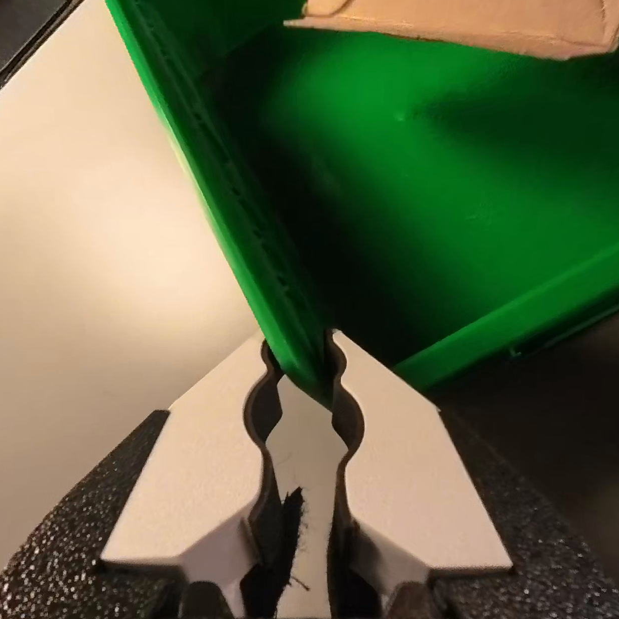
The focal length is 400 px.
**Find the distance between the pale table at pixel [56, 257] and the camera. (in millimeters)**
305 mm

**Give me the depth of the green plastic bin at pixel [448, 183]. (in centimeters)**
22.7 cm

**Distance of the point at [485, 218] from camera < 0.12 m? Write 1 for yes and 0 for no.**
0

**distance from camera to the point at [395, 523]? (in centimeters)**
6.5 cm

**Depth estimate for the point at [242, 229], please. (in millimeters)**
153 mm

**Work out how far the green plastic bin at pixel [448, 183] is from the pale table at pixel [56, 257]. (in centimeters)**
27.1 cm

